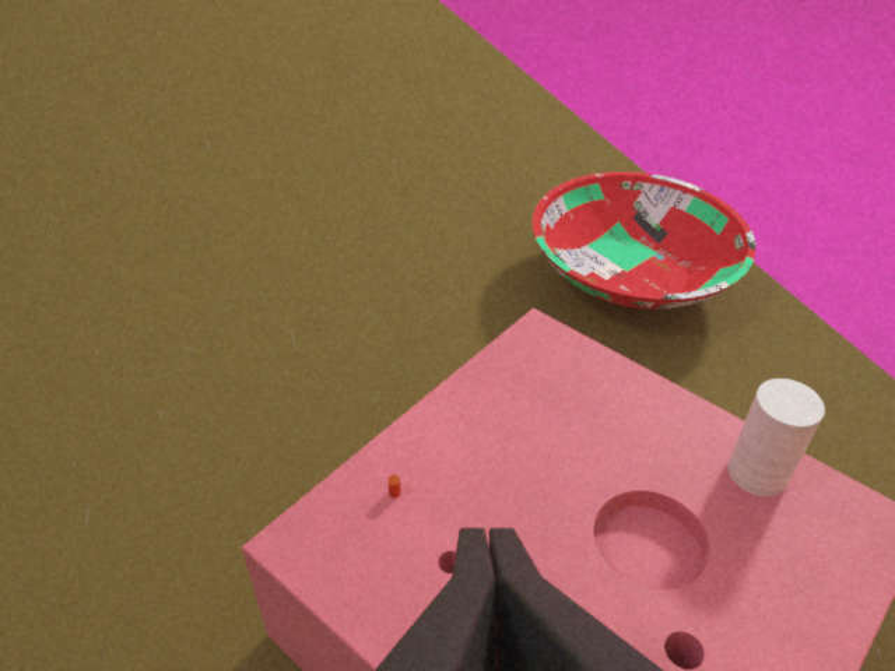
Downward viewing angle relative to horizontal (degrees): 43
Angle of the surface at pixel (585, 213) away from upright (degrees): 48
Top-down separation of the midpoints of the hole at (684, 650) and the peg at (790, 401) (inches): 3
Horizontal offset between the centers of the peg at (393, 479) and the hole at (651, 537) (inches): 3
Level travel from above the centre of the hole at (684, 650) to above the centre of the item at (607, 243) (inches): 10
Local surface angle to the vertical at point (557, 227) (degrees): 45
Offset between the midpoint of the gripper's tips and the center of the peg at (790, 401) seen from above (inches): 5
